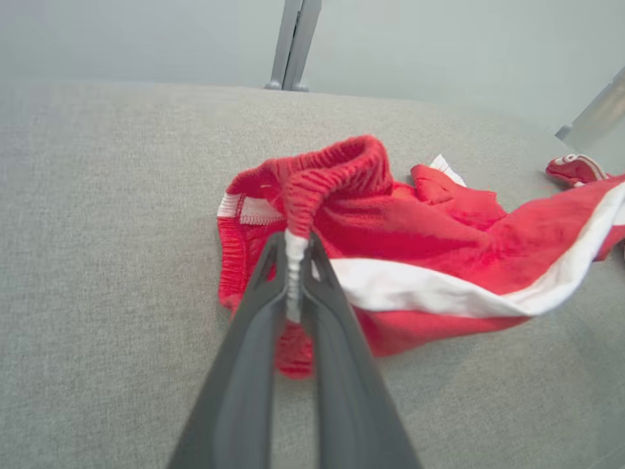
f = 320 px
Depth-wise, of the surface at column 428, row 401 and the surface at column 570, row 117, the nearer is the surface at column 428, row 401.
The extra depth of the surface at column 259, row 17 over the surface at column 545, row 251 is sixteen inches.
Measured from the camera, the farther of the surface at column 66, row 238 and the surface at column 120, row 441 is the surface at column 66, row 238.
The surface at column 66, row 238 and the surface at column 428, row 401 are eleven inches apart.
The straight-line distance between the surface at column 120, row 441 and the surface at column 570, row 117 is fifty-seven inches.
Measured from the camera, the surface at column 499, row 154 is eighteen inches away.
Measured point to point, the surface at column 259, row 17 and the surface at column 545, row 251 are twenty-five inches apart.
